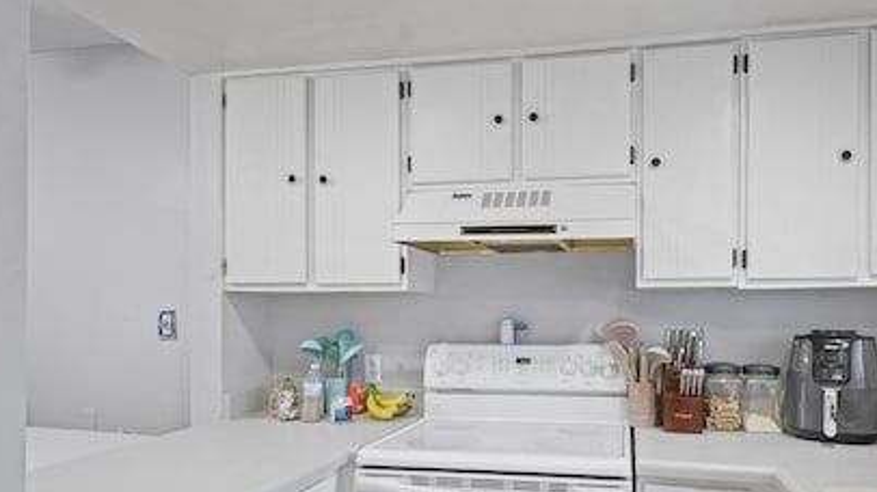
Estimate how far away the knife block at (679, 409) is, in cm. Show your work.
Opposite edges: (660, 411), (705, 411)
Physical size: about 15.2 cm
Apparent size = 705 - 660 = 45 px
Focal length: about 560 px
Depth = focal length * physical size / apparent size = 560 * 15.2 / 45 = 189.2 cm
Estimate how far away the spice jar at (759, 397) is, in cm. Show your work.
Opposite edges: (762, 363), (762, 432)
Physical size: about 25.1 cm
Apparent size = 432 - 363 = 69 px
Depth = focal length * physical size / apparent size = 560 * 25.1 / 69 = 203.7 cm
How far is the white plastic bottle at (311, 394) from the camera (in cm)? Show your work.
Opposite edges: (312, 360), (312, 422)
Physical size: about 23.8 cm
Apparent size = 422 - 360 = 62 px
Depth = focal length * physical size / apparent size = 560 * 23.8 / 62 = 215.0 cm
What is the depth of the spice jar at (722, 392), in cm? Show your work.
Opposite edges: (723, 362), (724, 431)
Physical size: about 25.0 cm
Apparent size = sqrt((724 - 723)^2 + (431 - 362)^2) = 69 px
Depth = focal length * physical size / apparent size = 560 * 25.0 / 69 = 202.9 cm
